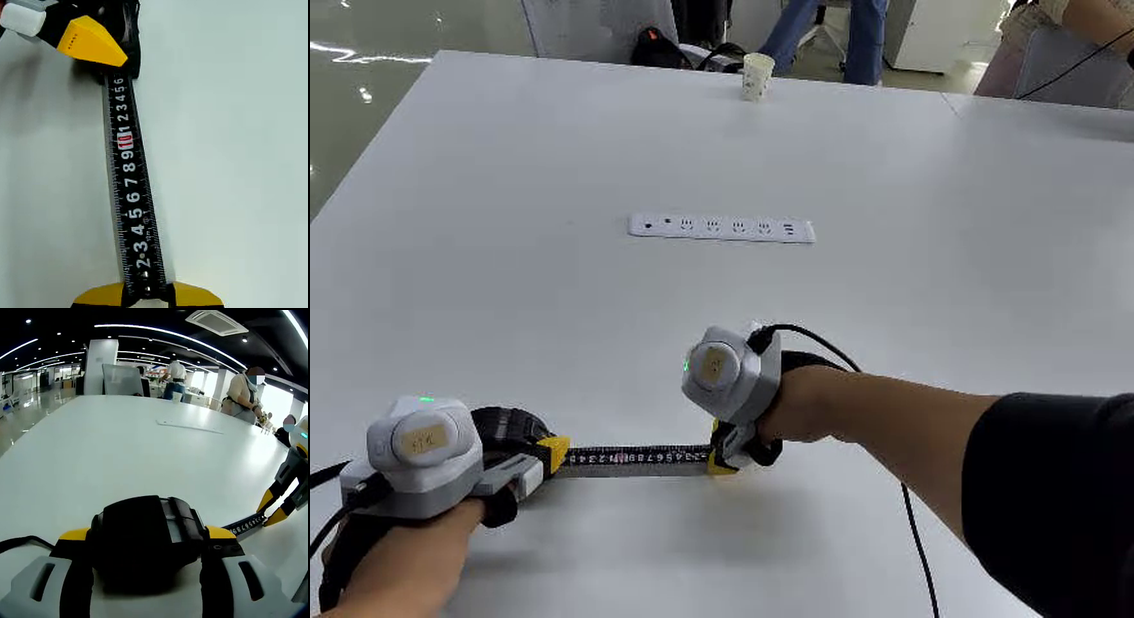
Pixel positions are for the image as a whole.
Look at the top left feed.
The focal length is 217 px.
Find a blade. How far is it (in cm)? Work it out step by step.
Location: (129, 191)
Edge pixels: (113, 188), (149, 182)
Apparent span = sqrt((149 - 113)^2 + (188 - 182)^2) = 36 px
Real span: about 2.1 cm
Distance = focal length * real span / apparent span = 217 * 2.1 / 36 = 12.7 cm
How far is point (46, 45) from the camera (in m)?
0.209
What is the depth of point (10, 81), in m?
0.192
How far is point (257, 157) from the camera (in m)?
0.152
